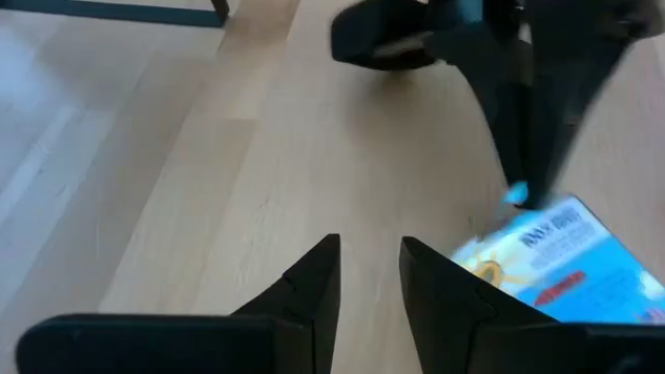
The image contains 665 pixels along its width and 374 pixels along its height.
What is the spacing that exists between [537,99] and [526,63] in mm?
15

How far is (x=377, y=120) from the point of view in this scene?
0.648 feet

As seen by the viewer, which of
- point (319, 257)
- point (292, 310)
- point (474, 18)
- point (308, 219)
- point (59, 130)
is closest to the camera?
point (292, 310)

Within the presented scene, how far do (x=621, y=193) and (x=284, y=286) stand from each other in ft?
0.578

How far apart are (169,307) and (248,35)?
190 millimetres

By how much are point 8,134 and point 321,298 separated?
27.1 centimetres

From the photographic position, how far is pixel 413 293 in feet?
0.295

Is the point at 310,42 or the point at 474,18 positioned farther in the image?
the point at 310,42

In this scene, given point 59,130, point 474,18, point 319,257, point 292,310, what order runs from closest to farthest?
point 292,310 < point 319,257 < point 474,18 < point 59,130

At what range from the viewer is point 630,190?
161mm

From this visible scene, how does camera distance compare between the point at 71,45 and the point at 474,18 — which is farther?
the point at 71,45

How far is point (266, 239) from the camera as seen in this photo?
0.548 feet

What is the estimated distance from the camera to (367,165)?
0.598 ft

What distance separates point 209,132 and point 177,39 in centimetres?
11.3

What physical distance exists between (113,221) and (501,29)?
20.9cm

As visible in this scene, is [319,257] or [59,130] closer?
[319,257]

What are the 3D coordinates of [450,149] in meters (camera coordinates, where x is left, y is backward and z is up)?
(-0.064, -0.185, 0.020)

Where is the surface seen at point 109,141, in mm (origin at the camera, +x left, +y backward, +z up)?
(141, -216, 29)

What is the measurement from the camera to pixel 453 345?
0.222ft

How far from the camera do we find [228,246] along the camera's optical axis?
0.167 meters

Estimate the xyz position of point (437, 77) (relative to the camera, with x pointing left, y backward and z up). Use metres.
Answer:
(-0.066, -0.214, 0.069)

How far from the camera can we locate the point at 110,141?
0.708ft

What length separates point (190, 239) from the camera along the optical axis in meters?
0.171
